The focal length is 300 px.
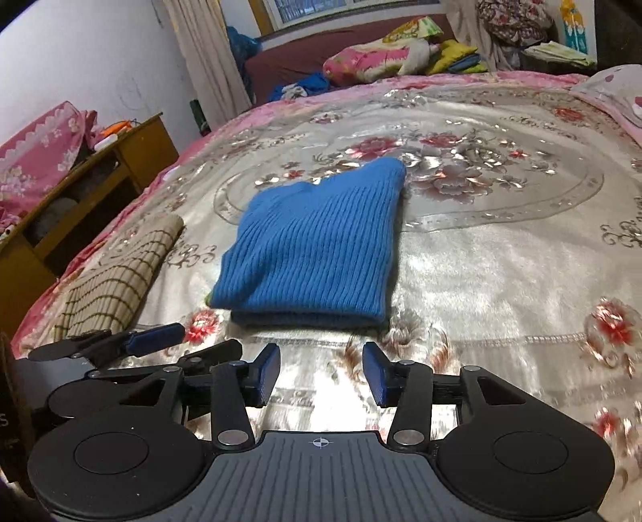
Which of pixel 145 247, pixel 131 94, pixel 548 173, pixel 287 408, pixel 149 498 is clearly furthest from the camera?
pixel 131 94

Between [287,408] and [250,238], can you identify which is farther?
[250,238]

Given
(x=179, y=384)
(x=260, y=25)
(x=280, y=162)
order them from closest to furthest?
(x=179, y=384) < (x=280, y=162) < (x=260, y=25)

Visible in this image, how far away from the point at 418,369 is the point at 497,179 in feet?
1.241

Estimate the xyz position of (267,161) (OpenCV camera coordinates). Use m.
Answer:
(-0.119, -0.253, 0.611)

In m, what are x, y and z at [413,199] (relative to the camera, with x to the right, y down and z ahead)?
(0.117, -0.100, 0.363)

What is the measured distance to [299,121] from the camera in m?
0.807

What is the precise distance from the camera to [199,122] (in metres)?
2.188

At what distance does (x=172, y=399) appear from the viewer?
6.7 cm

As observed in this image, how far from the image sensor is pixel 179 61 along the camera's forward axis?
1837 millimetres

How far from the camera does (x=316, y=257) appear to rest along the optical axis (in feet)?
0.872

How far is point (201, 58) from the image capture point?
175.4 cm

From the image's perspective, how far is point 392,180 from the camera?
1.091 ft

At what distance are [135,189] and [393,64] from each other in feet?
4.981

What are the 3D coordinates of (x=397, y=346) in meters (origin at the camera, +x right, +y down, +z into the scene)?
(0.061, 0.055, 0.232)

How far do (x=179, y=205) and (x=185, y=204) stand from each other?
25mm

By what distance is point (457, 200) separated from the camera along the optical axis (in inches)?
13.43

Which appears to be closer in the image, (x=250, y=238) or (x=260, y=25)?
(x=250, y=238)

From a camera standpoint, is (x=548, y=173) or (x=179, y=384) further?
(x=548, y=173)

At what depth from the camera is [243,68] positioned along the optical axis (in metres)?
1.936

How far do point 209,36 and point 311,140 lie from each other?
2048mm

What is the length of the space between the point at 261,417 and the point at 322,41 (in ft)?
7.548

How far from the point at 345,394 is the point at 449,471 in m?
0.181
